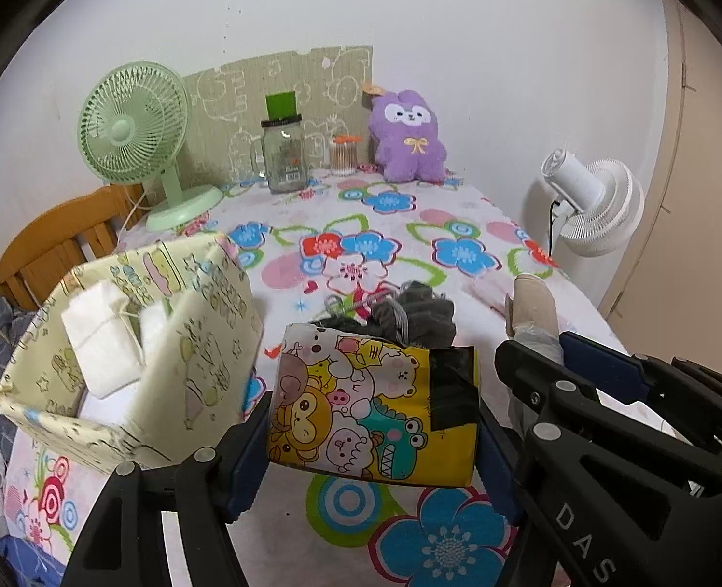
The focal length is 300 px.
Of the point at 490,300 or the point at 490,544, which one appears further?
the point at 490,300

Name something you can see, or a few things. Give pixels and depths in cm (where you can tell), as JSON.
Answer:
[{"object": "cotton-swab pot", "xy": [344, 155], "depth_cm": 54.3}, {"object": "yellow cartoon-print box", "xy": [375, 411], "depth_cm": 9.5}, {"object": "pale yellow printed box", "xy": [208, 328], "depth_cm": 15.2}, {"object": "purple plush", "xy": [409, 135], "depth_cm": 49.1}, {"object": "glass jar", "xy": [283, 150]}, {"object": "green fan", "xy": [136, 135]}]

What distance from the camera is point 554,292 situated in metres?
0.28

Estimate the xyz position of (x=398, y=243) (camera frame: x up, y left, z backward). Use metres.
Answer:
(0.061, -0.045, -0.352)

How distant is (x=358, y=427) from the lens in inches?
3.63

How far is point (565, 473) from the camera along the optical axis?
3.8 centimetres

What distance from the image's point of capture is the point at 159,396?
0.334 ft

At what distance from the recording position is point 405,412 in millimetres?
93

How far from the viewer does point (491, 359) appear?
0.709ft

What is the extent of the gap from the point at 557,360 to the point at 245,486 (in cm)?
13.3

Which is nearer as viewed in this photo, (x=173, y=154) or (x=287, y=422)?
(x=287, y=422)

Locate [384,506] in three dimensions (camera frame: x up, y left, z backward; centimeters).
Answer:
(-12.2, -1.3, -13.9)

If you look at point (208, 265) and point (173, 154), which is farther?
point (173, 154)

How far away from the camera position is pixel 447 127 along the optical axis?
0.60 meters

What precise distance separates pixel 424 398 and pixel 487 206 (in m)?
0.43

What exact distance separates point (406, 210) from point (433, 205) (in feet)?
0.16

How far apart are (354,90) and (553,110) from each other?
1.748ft

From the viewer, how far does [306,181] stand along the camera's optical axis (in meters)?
0.52
